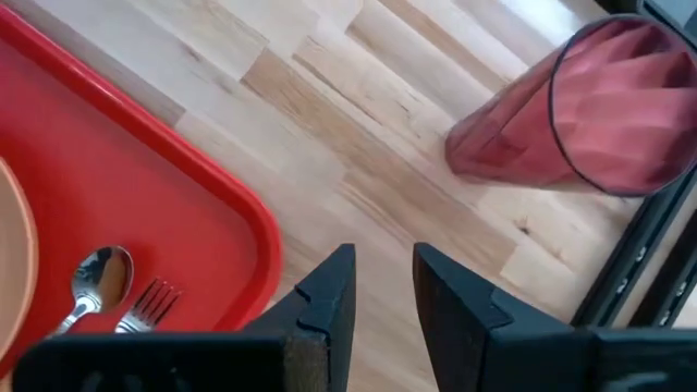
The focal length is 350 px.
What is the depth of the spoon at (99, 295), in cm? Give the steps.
Real span ≈ 3.7 cm
Edge pixels: (72, 285), (119, 302)
Span in pixels = √((119 - 72)² + (302 - 285)²) = 50 px
Depth = focal length × real span / span in pixels = 350 × 3.7 / 50 = 25.9 cm
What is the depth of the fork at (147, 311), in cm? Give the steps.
Real span ≈ 2.4 cm
Edge pixels: (136, 302), (159, 322)
Span in pixels = √((159 - 136)² + (322 - 302)²) = 30 px
Depth = focal length × real span / span in pixels = 350 × 2.4 / 30 = 28.0 cm
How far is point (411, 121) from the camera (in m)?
0.32
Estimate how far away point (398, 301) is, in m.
0.32
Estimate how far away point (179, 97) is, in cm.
29.1
